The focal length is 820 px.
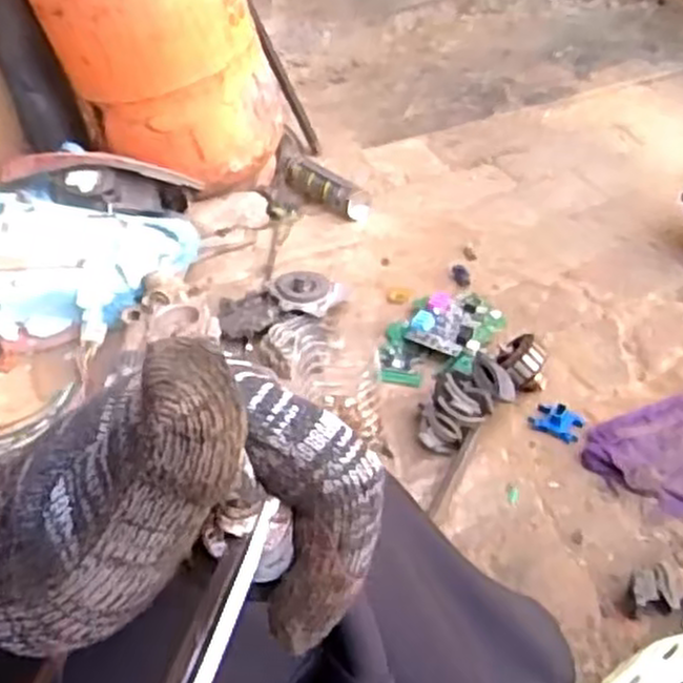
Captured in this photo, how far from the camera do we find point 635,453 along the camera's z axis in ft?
2.978

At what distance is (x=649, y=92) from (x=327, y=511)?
1.516 meters

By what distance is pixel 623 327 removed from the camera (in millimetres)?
1054

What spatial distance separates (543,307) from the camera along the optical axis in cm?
111.4

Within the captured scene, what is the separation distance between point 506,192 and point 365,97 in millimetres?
460

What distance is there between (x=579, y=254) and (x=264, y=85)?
589mm

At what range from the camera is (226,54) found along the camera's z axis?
1260mm

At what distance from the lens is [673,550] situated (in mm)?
813

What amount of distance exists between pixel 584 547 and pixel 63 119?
1147 millimetres

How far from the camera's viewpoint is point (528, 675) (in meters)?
0.493

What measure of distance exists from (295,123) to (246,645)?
132.8cm

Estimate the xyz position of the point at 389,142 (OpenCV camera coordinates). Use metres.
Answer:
(0.089, -0.371, 1.516)

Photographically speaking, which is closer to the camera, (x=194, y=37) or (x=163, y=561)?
(x=163, y=561)

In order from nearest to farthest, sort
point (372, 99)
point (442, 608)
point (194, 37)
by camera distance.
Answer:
point (442, 608)
point (194, 37)
point (372, 99)

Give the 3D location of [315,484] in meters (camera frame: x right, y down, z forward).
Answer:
(-0.006, 0.034, 0.194)

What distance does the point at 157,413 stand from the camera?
0.151 metres

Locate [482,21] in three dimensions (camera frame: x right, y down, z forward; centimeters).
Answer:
(30.3, -68.5, 173.0)

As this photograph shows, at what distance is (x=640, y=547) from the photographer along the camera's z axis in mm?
823

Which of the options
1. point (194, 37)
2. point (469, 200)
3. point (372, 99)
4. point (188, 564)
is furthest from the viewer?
point (372, 99)

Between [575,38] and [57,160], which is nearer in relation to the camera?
[57,160]

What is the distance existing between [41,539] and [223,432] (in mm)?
57

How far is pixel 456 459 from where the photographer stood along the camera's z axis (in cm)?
92.6

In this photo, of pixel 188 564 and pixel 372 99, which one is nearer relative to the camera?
pixel 188 564
